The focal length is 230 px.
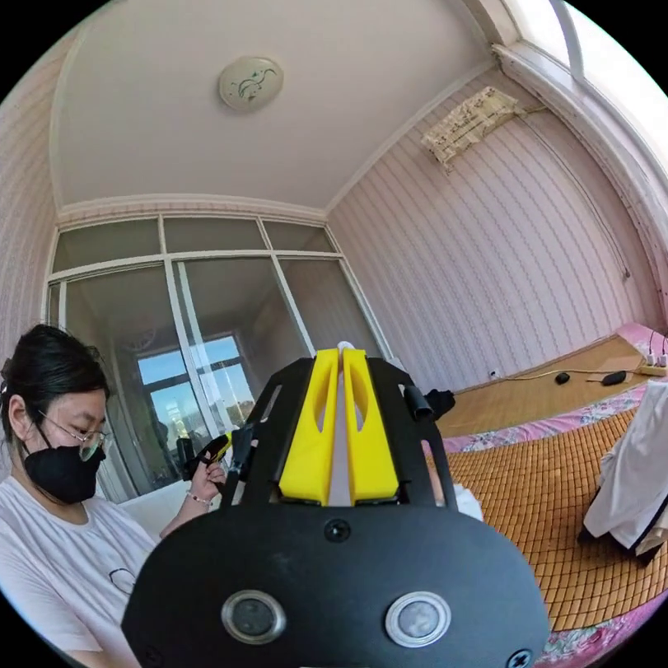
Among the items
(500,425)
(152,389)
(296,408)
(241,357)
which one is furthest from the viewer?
(241,357)

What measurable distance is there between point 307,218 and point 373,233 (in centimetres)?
84.3

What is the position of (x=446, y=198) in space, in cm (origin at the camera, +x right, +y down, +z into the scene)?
(94.3, -117.4, 165.6)

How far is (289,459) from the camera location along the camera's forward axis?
0.206 ft

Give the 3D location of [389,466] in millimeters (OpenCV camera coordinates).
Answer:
(16, 39, 60)

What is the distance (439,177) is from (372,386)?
2282mm

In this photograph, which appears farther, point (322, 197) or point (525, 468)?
point (322, 197)

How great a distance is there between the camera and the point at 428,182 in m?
1.731

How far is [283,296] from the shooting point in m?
2.075

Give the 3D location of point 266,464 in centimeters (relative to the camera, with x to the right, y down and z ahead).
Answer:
(-2.1, 3.9, 6.1)

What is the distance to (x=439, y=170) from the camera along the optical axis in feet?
5.343

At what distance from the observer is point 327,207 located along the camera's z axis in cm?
267.2

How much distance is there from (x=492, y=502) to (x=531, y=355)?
1361mm

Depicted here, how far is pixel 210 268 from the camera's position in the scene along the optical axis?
1.777 metres

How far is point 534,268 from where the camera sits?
4.177ft

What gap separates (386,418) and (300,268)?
7.754 ft

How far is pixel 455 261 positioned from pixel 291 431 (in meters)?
2.046

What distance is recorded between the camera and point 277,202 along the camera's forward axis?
2340 millimetres

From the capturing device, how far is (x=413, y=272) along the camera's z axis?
201.9 centimetres

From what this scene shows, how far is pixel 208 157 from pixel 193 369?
173.6 centimetres

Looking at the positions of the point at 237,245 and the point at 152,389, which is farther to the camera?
the point at 237,245

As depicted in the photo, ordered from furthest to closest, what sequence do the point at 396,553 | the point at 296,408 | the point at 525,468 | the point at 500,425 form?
1. the point at 500,425
2. the point at 525,468
3. the point at 296,408
4. the point at 396,553

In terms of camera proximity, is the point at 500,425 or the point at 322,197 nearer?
the point at 500,425
